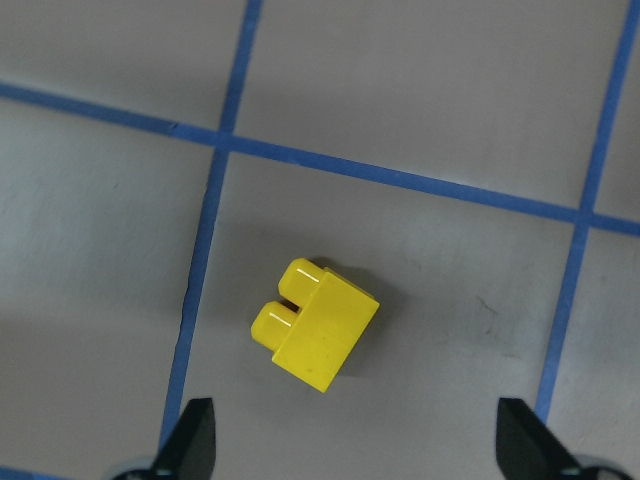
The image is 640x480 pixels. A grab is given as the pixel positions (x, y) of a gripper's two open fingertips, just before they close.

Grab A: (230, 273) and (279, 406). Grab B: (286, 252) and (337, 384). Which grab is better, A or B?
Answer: B

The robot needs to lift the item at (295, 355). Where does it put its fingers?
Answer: [[258, 281], [364, 349]]

